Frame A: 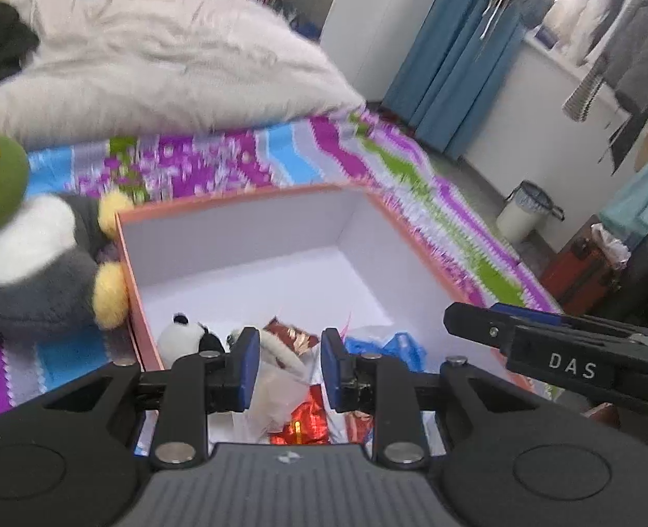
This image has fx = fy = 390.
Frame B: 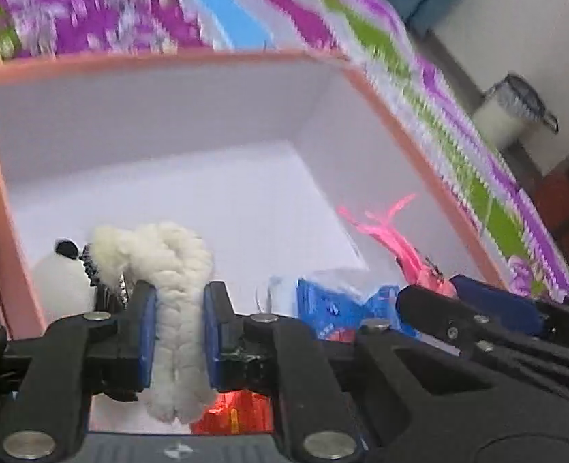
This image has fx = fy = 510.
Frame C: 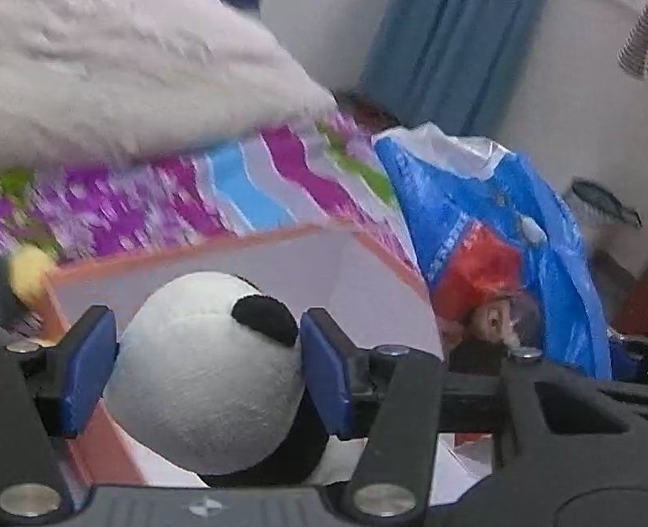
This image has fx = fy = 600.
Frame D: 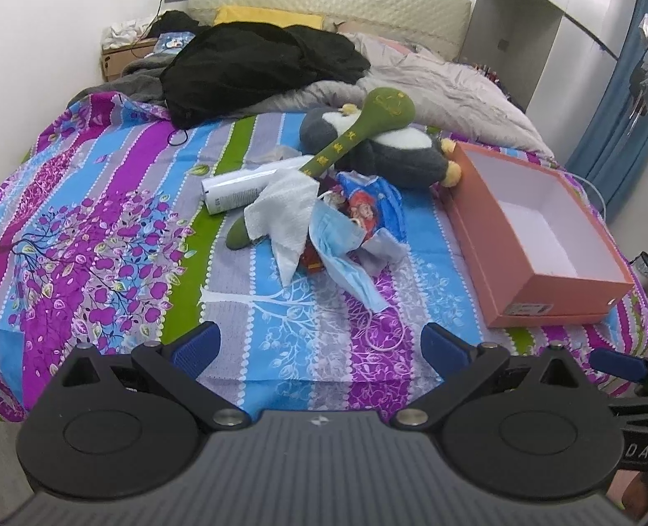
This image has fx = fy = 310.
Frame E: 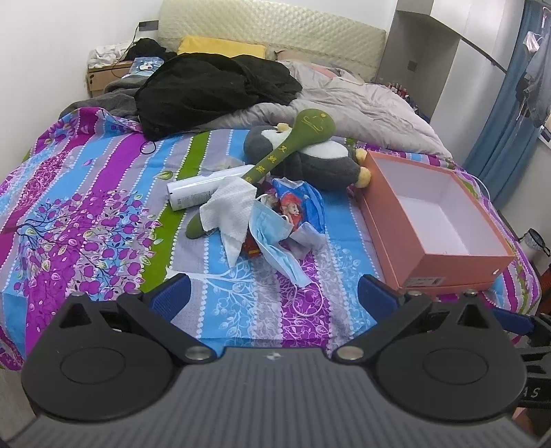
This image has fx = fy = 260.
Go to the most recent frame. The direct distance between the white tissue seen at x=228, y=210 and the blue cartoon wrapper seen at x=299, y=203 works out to five inches.
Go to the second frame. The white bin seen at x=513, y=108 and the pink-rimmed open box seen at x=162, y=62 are seventy-five inches apart.
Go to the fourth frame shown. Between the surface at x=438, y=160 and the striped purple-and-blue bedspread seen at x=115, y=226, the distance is twenty-two inches.
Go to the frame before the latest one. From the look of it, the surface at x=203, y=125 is twenty-five inches from the camera.
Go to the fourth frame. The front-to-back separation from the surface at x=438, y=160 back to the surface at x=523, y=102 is forty-three inches.
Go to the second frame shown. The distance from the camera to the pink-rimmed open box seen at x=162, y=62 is thirteen inches.
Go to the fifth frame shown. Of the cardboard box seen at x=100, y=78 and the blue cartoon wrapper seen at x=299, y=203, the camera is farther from the cardboard box.
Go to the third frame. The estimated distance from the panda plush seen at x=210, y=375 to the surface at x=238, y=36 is forty-three inches.
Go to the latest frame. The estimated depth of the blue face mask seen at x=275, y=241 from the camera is eighteen inches.
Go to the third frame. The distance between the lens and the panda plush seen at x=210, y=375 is six inches.
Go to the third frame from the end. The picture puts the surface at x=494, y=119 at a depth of ninety-four inches.
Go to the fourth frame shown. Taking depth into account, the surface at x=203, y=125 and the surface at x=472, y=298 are twenty-six inches apart.
